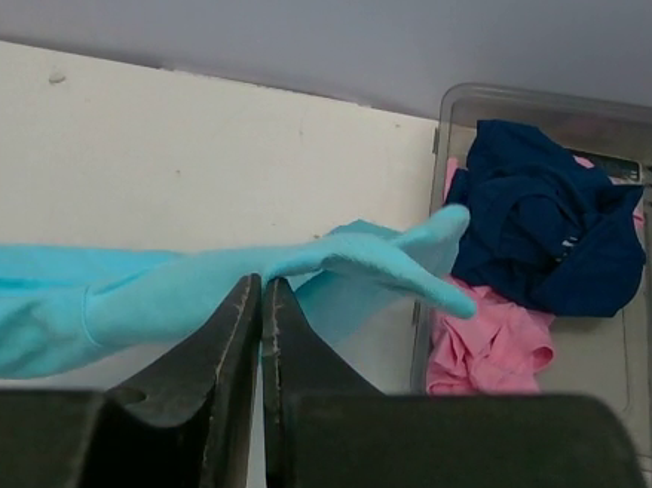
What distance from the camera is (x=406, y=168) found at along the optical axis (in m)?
0.775

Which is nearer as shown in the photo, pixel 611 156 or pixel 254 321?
pixel 254 321

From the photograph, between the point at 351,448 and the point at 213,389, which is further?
the point at 213,389

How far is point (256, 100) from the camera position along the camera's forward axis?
0.825 m

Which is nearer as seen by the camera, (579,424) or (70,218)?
(579,424)

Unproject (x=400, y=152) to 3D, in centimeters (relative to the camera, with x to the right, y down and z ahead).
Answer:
(9.9, -12.4, 78.8)

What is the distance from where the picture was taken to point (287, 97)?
0.828 m

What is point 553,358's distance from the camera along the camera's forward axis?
0.631 metres

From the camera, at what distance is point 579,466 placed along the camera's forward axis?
34 millimetres

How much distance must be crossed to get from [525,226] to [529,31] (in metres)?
0.229

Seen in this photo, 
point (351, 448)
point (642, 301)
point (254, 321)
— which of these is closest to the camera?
point (351, 448)

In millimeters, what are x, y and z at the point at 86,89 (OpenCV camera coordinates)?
(-353, -228, 827)

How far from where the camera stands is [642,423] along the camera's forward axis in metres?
0.634

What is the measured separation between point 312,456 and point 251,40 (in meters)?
0.796

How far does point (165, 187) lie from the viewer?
75.4 cm

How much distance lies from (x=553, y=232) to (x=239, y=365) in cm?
58.7

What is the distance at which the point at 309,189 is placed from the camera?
75.7 centimetres

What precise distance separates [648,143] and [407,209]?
0.318 m

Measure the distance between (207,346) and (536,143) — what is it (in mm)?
701

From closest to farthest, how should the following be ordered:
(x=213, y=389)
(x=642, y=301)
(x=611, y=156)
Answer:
(x=213, y=389) → (x=642, y=301) → (x=611, y=156)

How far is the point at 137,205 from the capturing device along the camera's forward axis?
29.16 inches

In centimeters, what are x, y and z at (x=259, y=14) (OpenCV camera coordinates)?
(-8.6, -29.4, 72.8)

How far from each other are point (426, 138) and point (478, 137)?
0.294 feet
